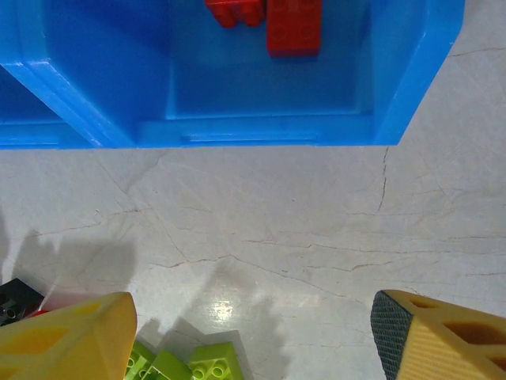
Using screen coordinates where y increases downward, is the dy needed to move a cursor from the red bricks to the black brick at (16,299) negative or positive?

Positive

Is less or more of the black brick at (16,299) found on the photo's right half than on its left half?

Less

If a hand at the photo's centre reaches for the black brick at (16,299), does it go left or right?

Left

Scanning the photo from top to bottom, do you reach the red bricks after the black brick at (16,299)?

No

